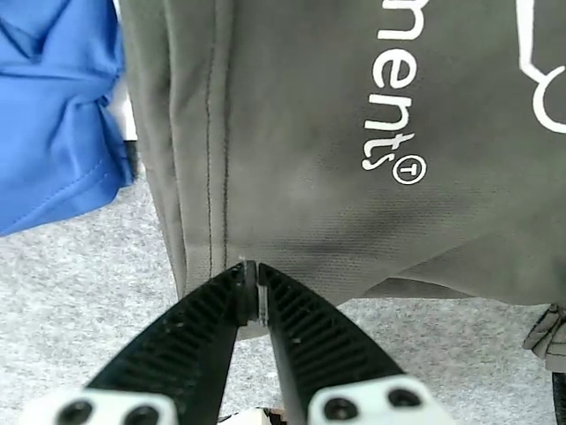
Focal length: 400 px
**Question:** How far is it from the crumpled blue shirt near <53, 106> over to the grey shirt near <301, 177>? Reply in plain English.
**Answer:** ~8.2 cm

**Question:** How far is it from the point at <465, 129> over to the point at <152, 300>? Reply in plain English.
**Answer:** ~16.5 cm

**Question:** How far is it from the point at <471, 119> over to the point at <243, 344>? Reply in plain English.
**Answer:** ~16.8 cm

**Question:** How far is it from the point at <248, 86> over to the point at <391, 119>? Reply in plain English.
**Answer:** ~4.9 cm

